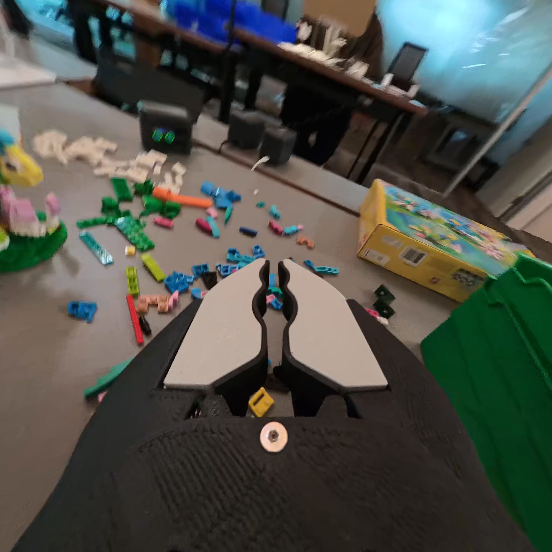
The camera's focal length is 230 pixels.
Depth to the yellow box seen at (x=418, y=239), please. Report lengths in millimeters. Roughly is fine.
312 mm
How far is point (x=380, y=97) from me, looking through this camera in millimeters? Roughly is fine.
1259 mm
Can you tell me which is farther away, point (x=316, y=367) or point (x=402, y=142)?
point (x=402, y=142)
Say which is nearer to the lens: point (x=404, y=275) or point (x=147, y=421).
point (x=147, y=421)
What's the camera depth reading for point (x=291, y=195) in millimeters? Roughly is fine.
424 mm
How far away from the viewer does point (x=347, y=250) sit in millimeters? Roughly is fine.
357 mm
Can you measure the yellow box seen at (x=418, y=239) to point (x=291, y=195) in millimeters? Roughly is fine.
222 mm
